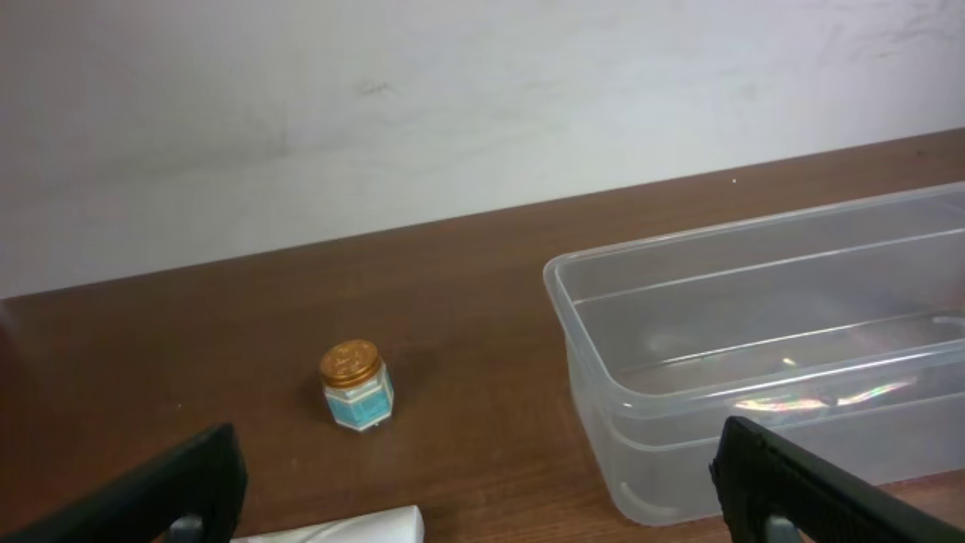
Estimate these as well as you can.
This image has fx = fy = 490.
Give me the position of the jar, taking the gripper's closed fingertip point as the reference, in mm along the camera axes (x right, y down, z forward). (-80, 47, 221)
